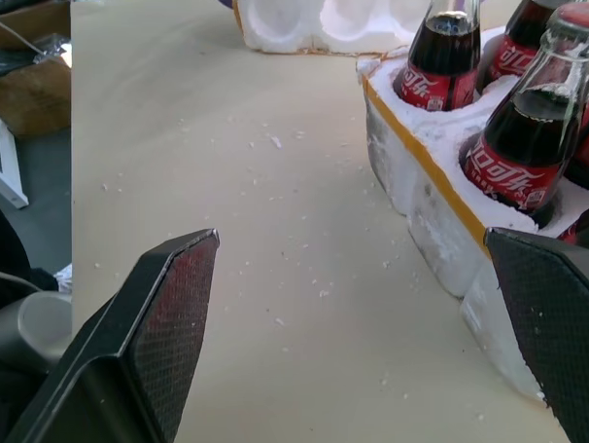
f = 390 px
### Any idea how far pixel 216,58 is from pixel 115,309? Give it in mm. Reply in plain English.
Best guess: 510 mm.

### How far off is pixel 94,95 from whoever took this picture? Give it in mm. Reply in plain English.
Approximately 477 mm.

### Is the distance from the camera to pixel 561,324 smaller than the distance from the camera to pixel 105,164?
Yes

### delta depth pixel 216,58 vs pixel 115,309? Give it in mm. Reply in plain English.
I'd say 448 mm.

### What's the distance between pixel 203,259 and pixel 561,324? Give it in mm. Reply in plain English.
About 74 mm apart.

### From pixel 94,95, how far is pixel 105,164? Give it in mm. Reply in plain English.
The distance is about 133 mm.

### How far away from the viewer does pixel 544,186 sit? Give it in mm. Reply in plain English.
About 203 mm.

